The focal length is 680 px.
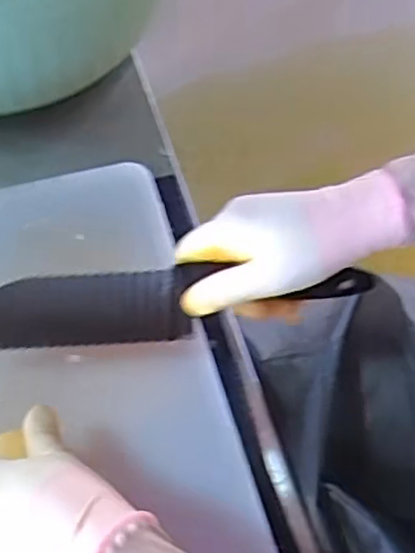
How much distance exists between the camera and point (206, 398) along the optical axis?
464 mm

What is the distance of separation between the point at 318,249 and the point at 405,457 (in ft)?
0.578

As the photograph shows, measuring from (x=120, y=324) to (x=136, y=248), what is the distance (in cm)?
10.2

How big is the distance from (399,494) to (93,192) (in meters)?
0.313

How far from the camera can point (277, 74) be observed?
1112mm

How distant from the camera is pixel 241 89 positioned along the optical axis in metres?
1.096

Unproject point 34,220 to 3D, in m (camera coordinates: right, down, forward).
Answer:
(-0.135, -0.043, 0.513)

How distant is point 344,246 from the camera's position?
404mm

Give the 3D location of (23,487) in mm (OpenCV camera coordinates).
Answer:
(-95, 109, 337)

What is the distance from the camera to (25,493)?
333 mm

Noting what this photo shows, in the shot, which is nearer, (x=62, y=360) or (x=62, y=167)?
(x=62, y=360)

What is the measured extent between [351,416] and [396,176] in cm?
18.4

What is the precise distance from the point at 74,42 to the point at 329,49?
2.309 ft

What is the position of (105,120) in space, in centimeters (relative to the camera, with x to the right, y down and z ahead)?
(-9.3, -13.9, 60.3)

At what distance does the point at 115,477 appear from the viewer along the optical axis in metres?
0.442

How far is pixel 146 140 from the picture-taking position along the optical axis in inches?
23.60

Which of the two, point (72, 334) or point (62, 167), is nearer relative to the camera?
point (72, 334)

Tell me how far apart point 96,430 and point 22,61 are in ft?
0.915

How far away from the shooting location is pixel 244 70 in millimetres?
1097

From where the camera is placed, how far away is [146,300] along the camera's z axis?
0.433 meters
